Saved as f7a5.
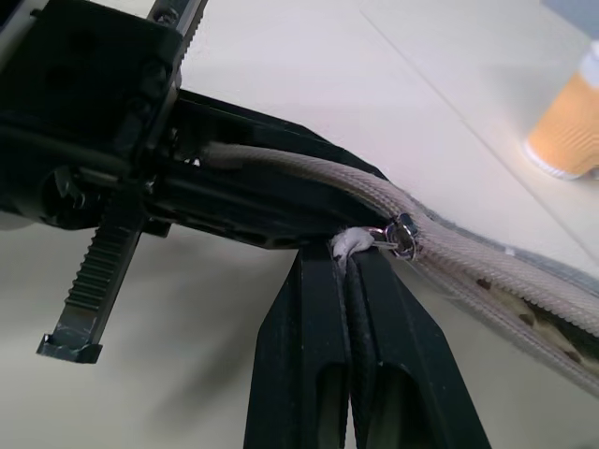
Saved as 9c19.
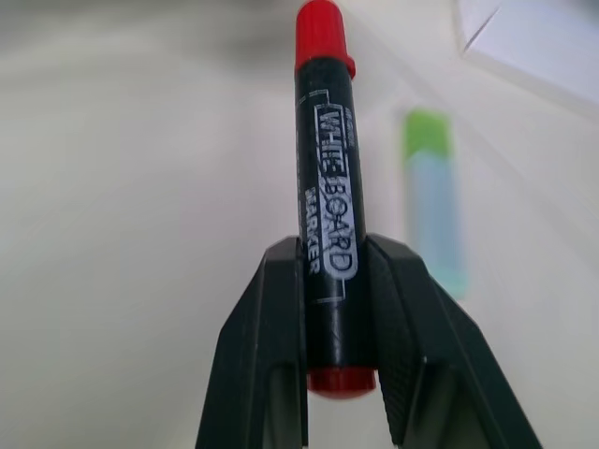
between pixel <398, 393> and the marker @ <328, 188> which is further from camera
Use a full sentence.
Between pixel <398, 393> and the marker @ <328, 188>, the greater distance from the camera belongs to the marker @ <328, 188>.
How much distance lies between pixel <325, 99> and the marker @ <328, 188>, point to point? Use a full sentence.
Between pixel <325, 99> and the marker @ <328, 188>, the distance is 2.8 centimeters.
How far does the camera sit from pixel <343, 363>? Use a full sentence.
The camera is separated from pixel <343, 363> by 7.5 centimeters.
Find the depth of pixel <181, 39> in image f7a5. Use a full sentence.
Pixel <181, 39> in image f7a5 is at a depth of 8.6 centimeters.
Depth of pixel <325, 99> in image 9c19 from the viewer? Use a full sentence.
Relative to the camera, pixel <325, 99> in image 9c19 sits at a depth of 10.2 centimeters.
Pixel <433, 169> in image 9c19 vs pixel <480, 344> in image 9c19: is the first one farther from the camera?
Yes
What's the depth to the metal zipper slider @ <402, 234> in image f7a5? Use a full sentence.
The metal zipper slider @ <402, 234> in image f7a5 has a depth from the camera of 8.9 centimeters.
